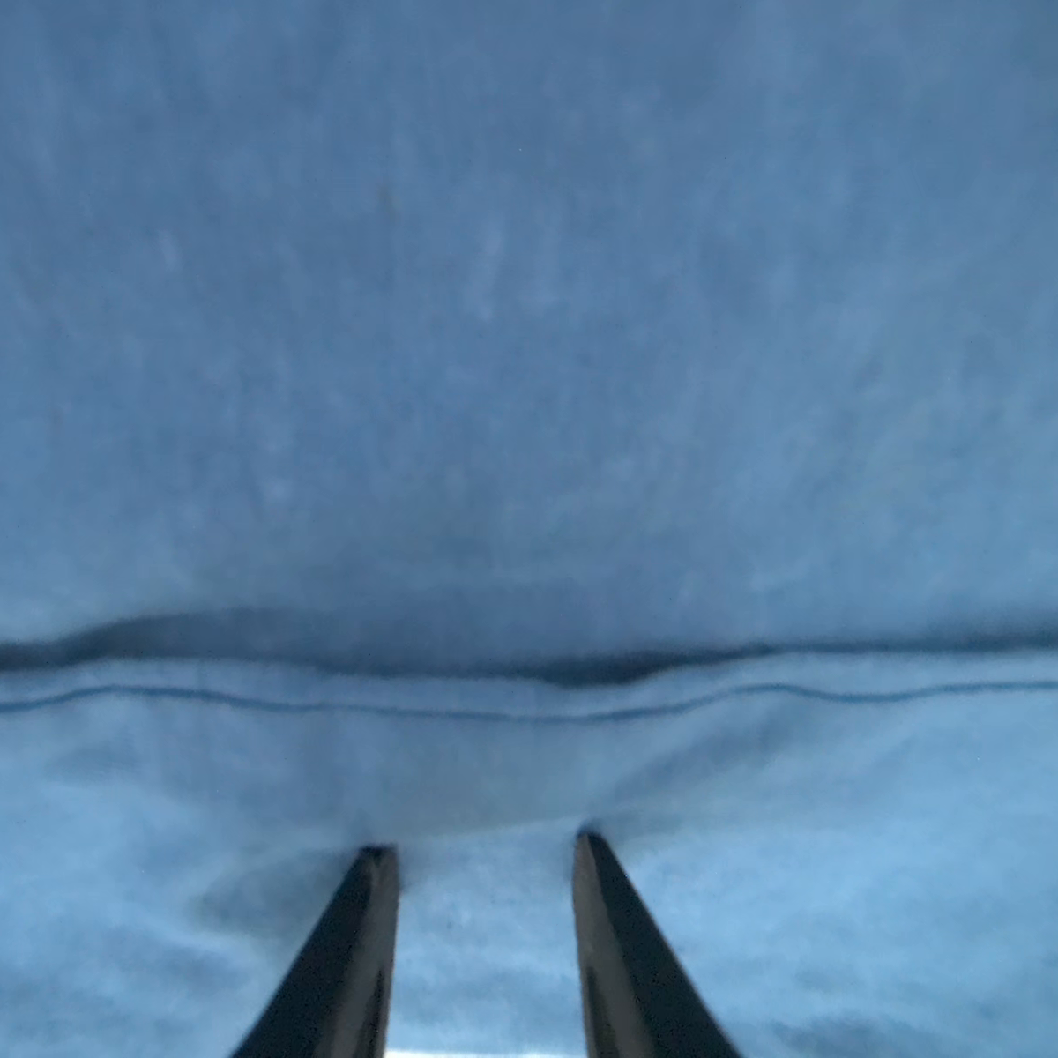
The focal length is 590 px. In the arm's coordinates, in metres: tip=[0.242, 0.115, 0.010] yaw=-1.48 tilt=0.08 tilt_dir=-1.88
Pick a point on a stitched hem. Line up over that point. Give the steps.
Stitched hem: at (508, 705)
Spot straight below the gripper: (500, 865)
Gap right in the picture ≈ 0.001 m
Gap up in the picture ≈ 0.032 m
Picture right, in the arm's axes = (cos(yaw), sin(yaw)) = (cos(-1.48), sin(-1.48)) = (0.091, -0.996)
Picture up, in the arm's axes = (-sin(yaw), cos(yaw)) = (0.996, 0.091)
Move = gap right × picture right + gap up × picture up = 0.001 × (0.091, -0.996) + 0.032 × (0.996, 0.091) = (0.032, 0.002) m
Goal = tip + move = (0.242, 0.115) + (0.032, 0.002) = (0.274, 0.117) m
Length of the move = √(0.032² + 0.002²) = 0.032 m
Lined up before moving (within 0.02 m)? 0.032 ≥ 0.02, so no
